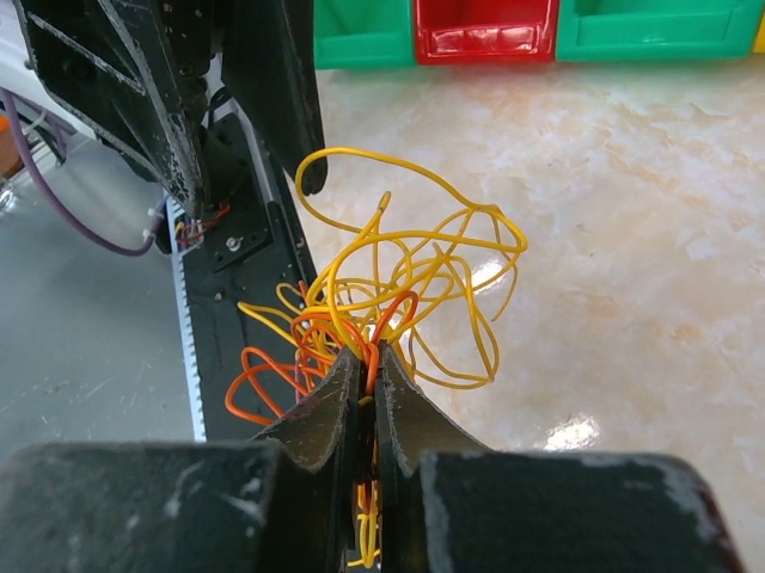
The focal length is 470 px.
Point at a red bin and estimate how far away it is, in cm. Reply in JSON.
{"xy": [456, 30], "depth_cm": 38.0}
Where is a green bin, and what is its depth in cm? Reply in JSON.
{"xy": [595, 29], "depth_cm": 32.8}
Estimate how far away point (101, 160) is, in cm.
62.6
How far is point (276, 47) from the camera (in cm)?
15.0
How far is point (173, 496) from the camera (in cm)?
3.2
